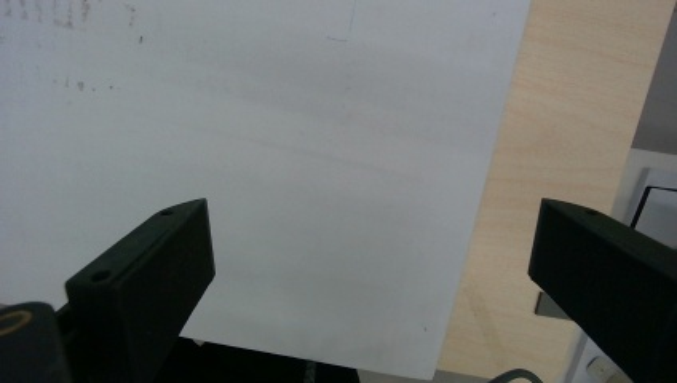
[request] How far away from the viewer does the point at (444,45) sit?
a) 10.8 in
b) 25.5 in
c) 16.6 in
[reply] a)
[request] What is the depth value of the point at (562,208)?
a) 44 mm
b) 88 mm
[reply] b)
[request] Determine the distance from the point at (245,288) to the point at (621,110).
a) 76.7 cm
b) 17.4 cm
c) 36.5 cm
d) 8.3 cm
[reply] c)
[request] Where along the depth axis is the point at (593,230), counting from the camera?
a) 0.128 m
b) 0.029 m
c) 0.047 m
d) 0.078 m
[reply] d)
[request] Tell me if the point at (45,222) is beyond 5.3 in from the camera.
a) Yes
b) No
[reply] a)
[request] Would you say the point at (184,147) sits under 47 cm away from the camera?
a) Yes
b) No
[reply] a)
